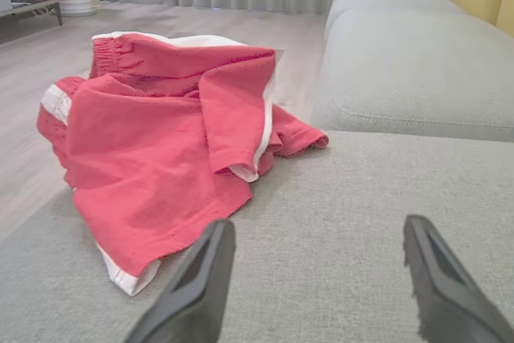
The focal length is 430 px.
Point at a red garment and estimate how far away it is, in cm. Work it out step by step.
Position in the image: (172, 130)
Endpoints: (75, 195), (264, 48)
Apparent span = √((264 − 75)² + (195 − 48)²) = 239 px
Real span ≈ 20.0 cm
Depth = focal length × real span / apparent span = 430 × 20.0 / 239 = 36.0 cm
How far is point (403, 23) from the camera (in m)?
1.204
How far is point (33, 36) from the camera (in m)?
2.438
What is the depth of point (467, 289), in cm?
8.0
